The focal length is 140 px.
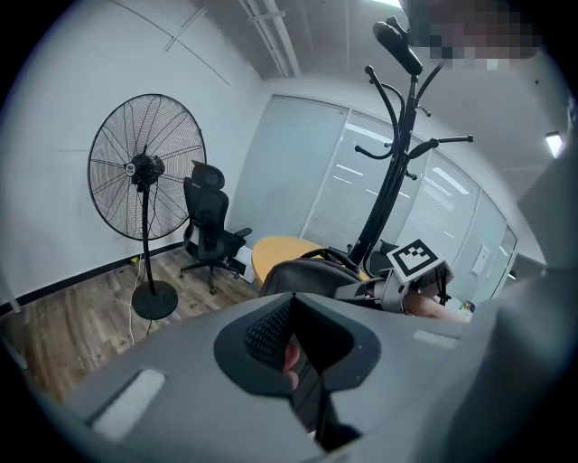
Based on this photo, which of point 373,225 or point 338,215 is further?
point 338,215

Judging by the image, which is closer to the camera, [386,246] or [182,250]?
[386,246]

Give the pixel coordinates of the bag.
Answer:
[312, 275]

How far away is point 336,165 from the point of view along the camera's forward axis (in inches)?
53.72

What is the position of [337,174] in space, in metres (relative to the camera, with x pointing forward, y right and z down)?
(1.381, 0.519, -0.609)

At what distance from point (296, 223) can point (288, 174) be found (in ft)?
1.945

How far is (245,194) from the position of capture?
5.618 ft

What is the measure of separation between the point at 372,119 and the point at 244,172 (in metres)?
1.690

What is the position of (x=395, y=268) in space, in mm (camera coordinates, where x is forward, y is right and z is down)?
(159, 147, 54)

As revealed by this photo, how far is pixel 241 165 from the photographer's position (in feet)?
5.454

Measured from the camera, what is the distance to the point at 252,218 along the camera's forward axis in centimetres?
174.2

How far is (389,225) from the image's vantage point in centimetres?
131.5

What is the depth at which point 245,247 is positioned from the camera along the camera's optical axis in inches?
67.41

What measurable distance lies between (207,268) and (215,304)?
0.509 meters

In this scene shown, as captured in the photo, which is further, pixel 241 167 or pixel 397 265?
pixel 241 167

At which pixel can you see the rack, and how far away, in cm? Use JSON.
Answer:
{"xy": [392, 162], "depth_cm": 27.9}

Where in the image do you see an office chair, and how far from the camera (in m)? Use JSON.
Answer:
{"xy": [209, 231], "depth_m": 0.986}

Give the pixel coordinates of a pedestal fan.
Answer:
(144, 172)

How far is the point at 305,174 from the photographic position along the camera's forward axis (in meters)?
1.471

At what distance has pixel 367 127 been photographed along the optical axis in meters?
1.186

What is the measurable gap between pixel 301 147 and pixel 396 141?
1369 mm
